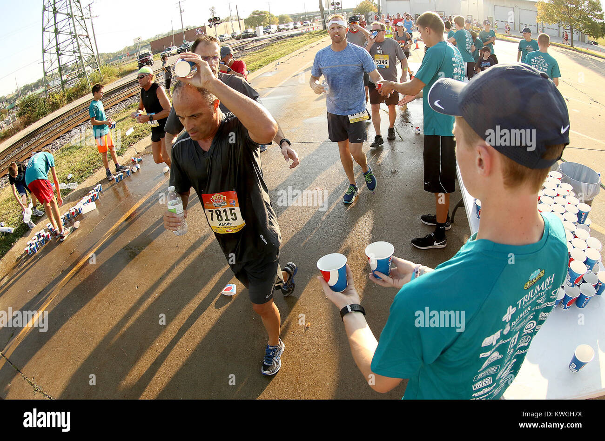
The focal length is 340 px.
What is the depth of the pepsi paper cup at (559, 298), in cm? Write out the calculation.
Edge pixels: (562, 286), (556, 307)
Real span ≈ 14.3 cm
Apparent span = sqrt((562 - 556)^2 + (307 - 286)^2) = 22 px
Distance from the camera = focal length * real span / apparent span = 340 * 14.3 / 22 = 221.0 cm
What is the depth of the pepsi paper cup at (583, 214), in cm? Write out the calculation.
Edge pixels: (583, 202), (582, 224)
Real span ≈ 18.6 cm
Apparent span = sqrt((583 - 582)^2 + (224 - 202)^2) = 22 px
Distance from the camera = focal length * real span / apparent span = 340 * 18.6 / 22 = 287.5 cm
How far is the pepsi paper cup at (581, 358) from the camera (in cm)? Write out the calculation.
Edge pixels: (587, 344), (575, 372)
Real span ≈ 18.0 cm
Apparent span = sqrt((587 - 575)^2 + (372 - 344)^2) = 30 px
Distance from the camera = focal length * real span / apparent span = 340 * 18.0 / 30 = 204.0 cm
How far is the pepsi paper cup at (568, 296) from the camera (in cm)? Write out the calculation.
Edge pixels: (570, 286), (565, 309)
Real span ≈ 16.4 cm
Apparent span = sqrt((570 - 565)^2 + (309 - 286)^2) = 24 px
Distance from the camera = focal length * real span / apparent span = 340 * 16.4 / 24 = 232.3 cm
